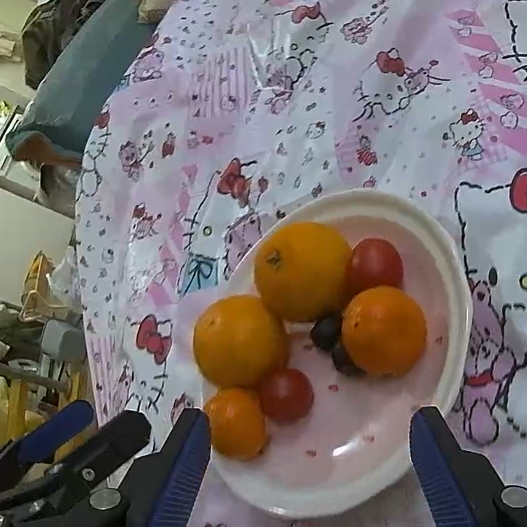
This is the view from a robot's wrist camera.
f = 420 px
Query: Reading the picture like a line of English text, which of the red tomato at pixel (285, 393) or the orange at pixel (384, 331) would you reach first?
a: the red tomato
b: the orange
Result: a
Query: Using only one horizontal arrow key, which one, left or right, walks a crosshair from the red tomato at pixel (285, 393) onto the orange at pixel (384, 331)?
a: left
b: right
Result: b
